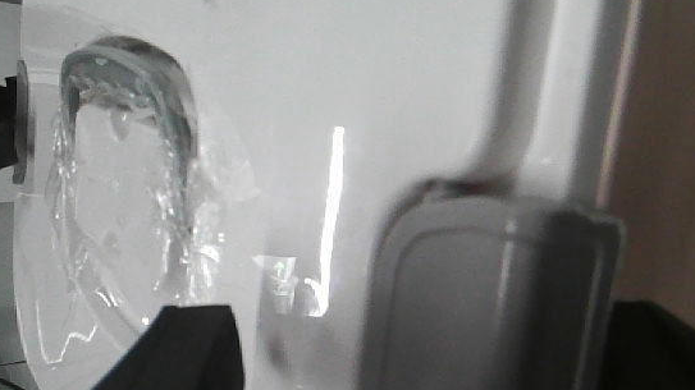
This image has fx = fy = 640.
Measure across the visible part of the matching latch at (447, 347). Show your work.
True size ≈ 3.7 cm
Endpoints: (363, 335), (598, 369)
Apparent size = sqrt((598 - 363)^2 + (369 - 335)^2) = 237 px
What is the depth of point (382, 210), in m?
0.10
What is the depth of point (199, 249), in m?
0.16
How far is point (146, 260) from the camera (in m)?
0.19
